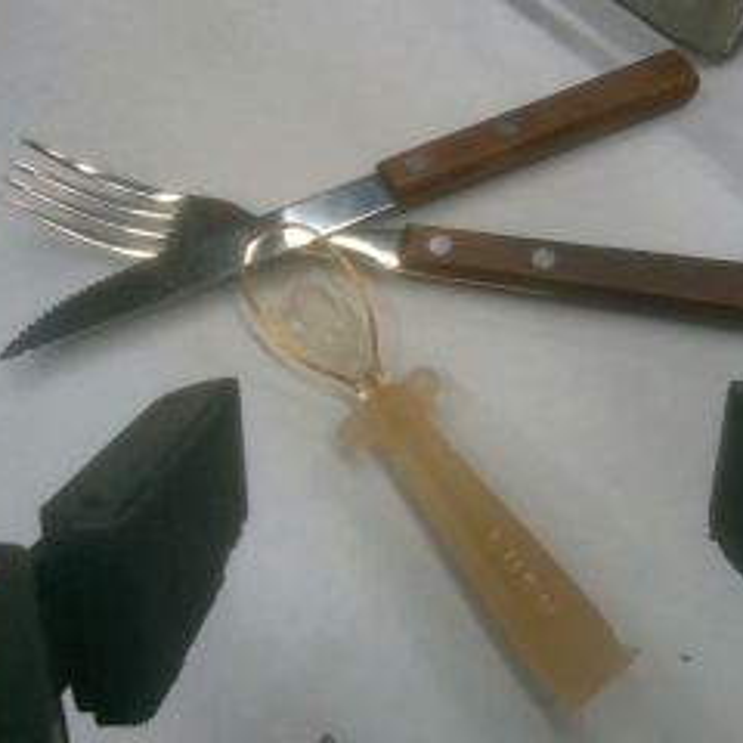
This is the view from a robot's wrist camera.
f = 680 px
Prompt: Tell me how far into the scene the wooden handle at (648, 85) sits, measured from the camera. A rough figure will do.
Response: I'd estimate 0.19 metres.

